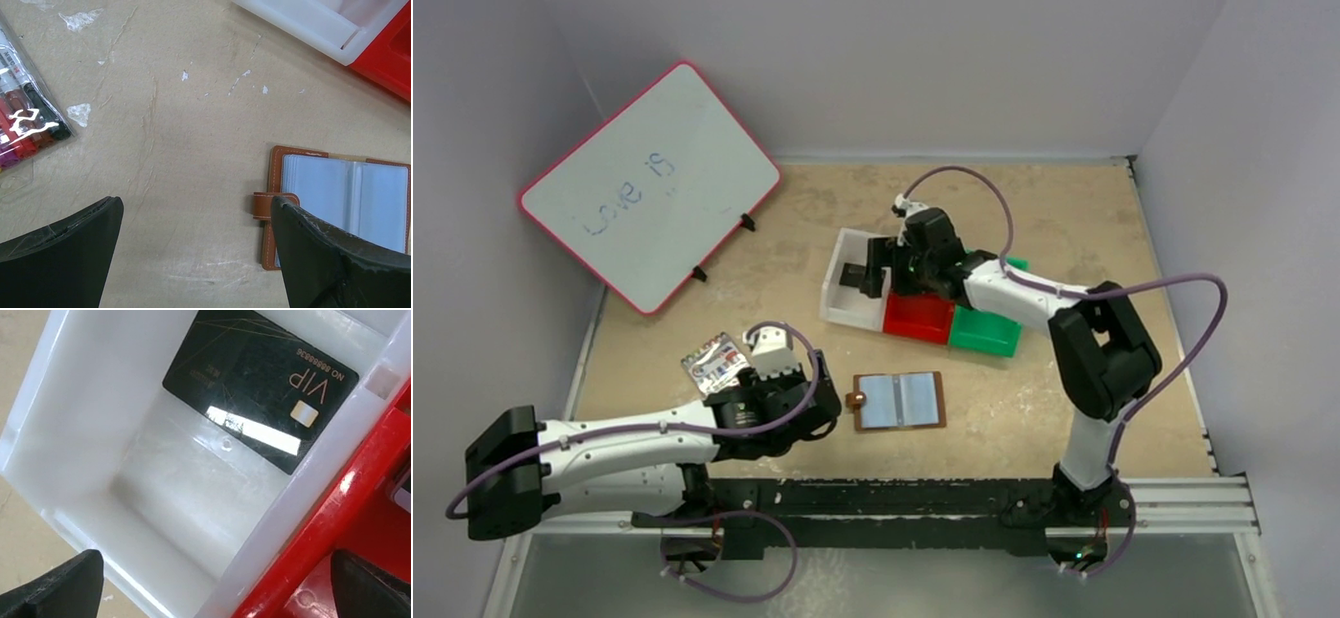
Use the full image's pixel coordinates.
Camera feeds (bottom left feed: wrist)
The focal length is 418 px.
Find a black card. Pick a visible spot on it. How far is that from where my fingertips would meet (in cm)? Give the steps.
Where the fingertips would meet: at (215, 557), depth: about 15.0 cm
Black card: at (260, 379), depth: about 19.9 cm
Ahead = object depth - fingertip depth = 19.9 - 15.0 = 4.9 cm
Right of the fingertips: about 2.1 cm
Down from the fingertips: about -8.0 cm
Straight-line distance = sqrt(ahead^2 + right^2 + down^2) = sqrt(4.9^2 + 2.1^2 + (-8.0)^2) = 9.6 cm
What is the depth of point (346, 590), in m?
0.132
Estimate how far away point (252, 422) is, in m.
0.203
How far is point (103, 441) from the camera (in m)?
0.224
